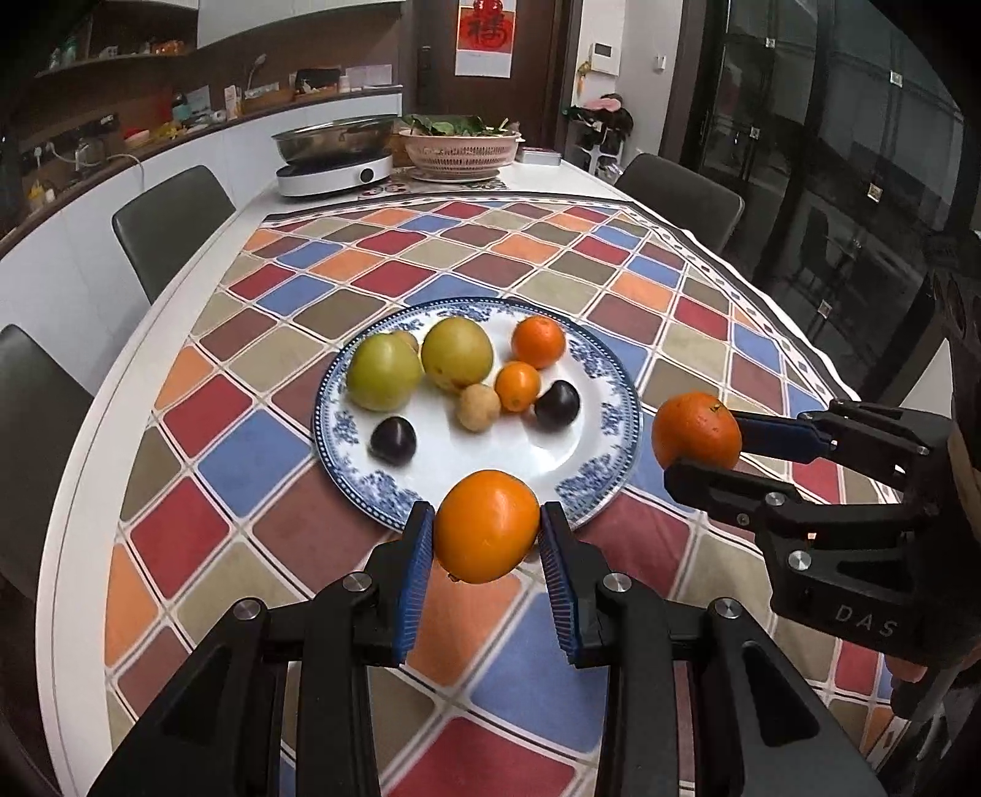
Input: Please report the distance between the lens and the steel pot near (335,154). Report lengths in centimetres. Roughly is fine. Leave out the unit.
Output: 54
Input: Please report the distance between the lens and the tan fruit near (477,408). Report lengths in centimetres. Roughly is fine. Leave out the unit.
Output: 23
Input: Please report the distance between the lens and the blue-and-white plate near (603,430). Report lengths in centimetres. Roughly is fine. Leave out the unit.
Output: 24
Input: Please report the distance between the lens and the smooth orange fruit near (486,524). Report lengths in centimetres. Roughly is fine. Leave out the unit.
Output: 11
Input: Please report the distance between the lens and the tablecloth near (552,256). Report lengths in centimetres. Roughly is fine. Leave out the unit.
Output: 43
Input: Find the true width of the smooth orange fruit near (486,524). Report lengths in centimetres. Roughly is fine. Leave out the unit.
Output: 4
